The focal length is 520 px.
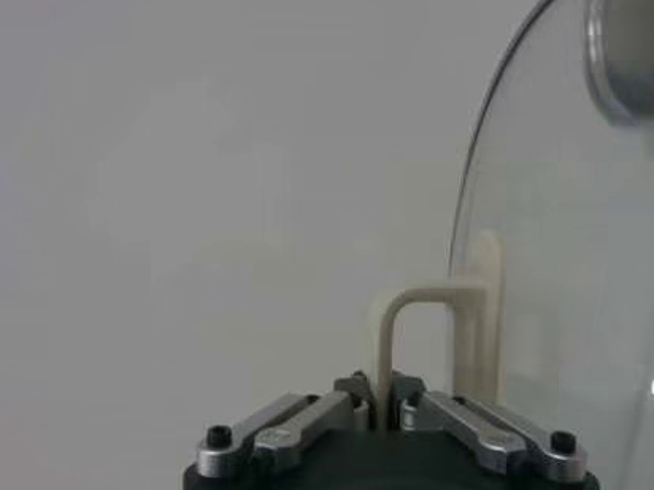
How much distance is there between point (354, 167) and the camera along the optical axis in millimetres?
613

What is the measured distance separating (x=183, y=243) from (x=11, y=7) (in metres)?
0.337

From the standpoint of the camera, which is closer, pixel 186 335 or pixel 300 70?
pixel 300 70

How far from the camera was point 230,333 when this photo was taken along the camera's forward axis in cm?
65.8

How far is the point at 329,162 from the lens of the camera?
618 millimetres

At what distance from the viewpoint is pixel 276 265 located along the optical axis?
0.644 m

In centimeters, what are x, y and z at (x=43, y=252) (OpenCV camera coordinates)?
(-35.4, 1.0, 67.0)

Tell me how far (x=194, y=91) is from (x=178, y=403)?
0.385 m

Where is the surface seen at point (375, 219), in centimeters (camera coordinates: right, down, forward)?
(5.8, -3.0, 61.7)

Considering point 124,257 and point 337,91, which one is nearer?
point 337,91

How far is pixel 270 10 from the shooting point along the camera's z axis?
1.989ft

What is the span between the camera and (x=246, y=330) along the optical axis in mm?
657

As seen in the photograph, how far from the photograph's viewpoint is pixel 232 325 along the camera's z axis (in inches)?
25.87

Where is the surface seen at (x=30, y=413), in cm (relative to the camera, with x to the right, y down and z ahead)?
(-37.5, 21.4, 67.7)

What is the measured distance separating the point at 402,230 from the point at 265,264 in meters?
0.172

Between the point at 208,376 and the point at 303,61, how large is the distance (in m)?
0.400

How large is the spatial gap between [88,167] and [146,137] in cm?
8.3

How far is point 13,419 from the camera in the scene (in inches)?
26.75

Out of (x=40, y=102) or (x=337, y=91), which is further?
(x=40, y=102)

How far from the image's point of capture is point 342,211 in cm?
62.3

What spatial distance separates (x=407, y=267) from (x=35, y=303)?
470mm
